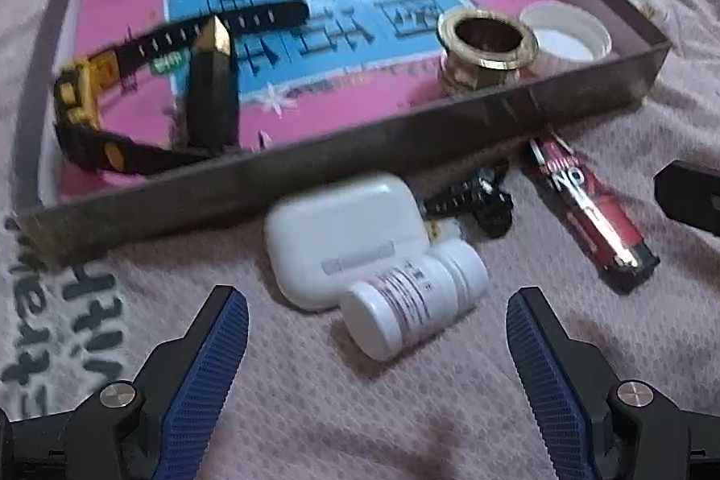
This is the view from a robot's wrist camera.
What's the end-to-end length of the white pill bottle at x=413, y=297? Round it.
5 cm
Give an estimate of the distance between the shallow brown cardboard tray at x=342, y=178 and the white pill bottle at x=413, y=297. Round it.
6 cm
